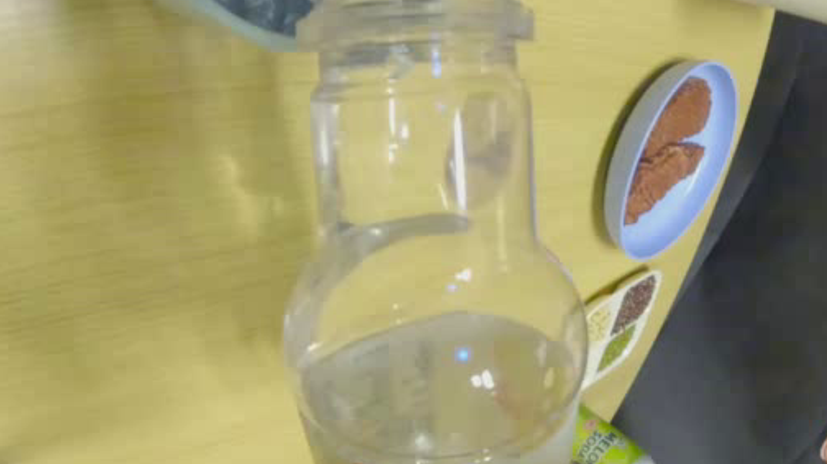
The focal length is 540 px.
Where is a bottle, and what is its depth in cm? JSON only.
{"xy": [437, 325], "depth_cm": 8.7}
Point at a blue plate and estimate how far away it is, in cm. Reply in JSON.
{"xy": [648, 235], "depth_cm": 47.5}
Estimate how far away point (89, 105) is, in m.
0.170
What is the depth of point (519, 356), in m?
0.090
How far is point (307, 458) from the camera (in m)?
0.366
